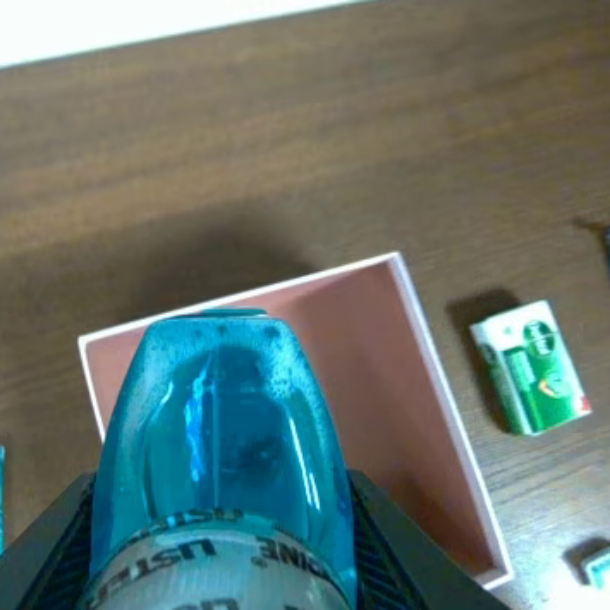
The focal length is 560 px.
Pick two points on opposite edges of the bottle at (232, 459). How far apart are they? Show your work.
Real span ≈ 3.5 cm
Opposite edges: (102, 459), (342, 459)
Apparent span = 342 − 102 = 240 px
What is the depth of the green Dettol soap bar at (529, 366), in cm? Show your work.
Real span ≈ 8.7 cm
Opposite edges: (507, 311), (554, 426)
Apparent span = √((554 − 507)² + (426 − 311)²) = 124 px
Depth = focal length × real span ÷ apparent span = 560 × 8.7 ÷ 124 = 39.3 cm
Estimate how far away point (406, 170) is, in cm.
45.4
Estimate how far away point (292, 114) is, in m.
0.451
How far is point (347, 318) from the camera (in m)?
0.413
